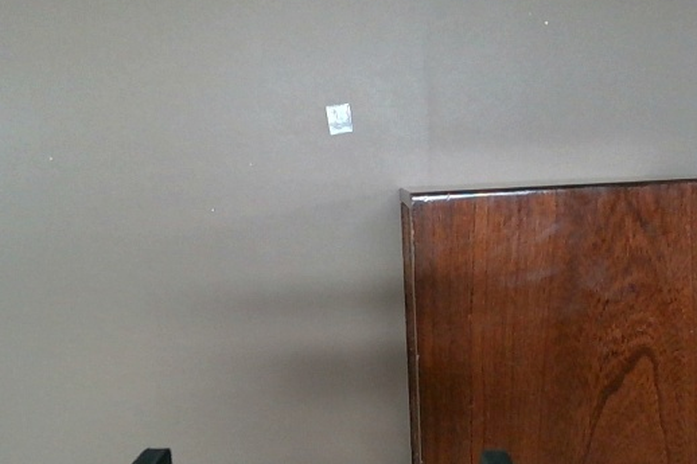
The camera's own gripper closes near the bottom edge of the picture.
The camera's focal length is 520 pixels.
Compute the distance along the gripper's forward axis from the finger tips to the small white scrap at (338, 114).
0.392 m more.
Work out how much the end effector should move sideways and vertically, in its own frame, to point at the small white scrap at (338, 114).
It's 0.012 m left and 0.184 m up.
